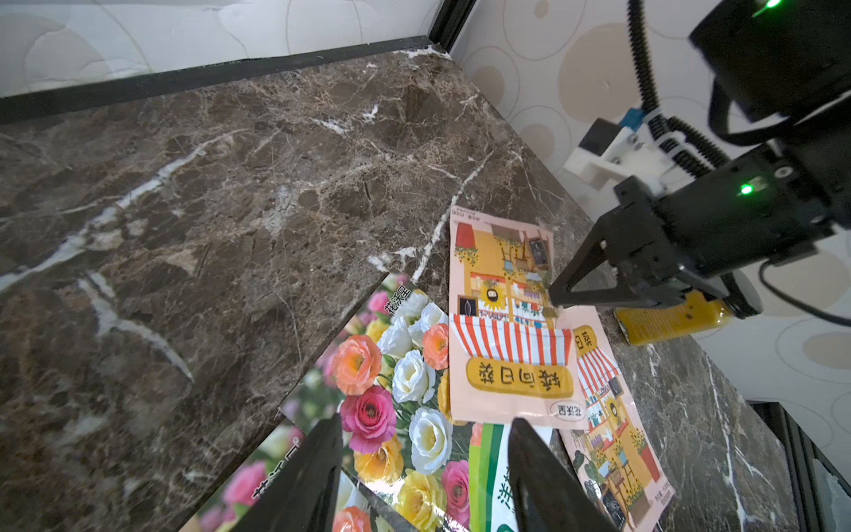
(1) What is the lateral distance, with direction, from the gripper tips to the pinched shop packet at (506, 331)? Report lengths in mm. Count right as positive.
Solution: +72
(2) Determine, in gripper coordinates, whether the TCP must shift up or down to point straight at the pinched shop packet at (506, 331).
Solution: down
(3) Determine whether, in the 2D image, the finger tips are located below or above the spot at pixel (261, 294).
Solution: below
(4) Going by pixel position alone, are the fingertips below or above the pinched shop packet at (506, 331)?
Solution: below
